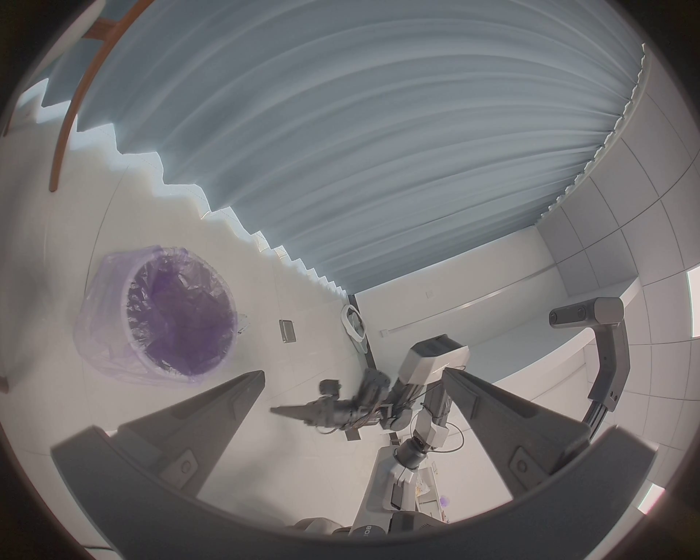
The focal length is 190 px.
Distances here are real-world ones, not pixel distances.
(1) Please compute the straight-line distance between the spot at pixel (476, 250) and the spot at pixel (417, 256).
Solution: about 0.93 meters
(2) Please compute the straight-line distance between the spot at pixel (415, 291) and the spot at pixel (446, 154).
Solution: about 1.68 meters
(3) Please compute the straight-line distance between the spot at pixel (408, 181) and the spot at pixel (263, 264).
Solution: about 0.82 meters
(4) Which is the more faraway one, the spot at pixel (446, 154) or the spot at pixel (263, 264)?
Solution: the spot at pixel (263, 264)
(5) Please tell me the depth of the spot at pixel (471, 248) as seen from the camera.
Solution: about 2.04 meters
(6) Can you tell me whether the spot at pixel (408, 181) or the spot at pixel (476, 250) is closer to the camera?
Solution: the spot at pixel (408, 181)
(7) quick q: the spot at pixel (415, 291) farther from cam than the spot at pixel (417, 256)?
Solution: yep
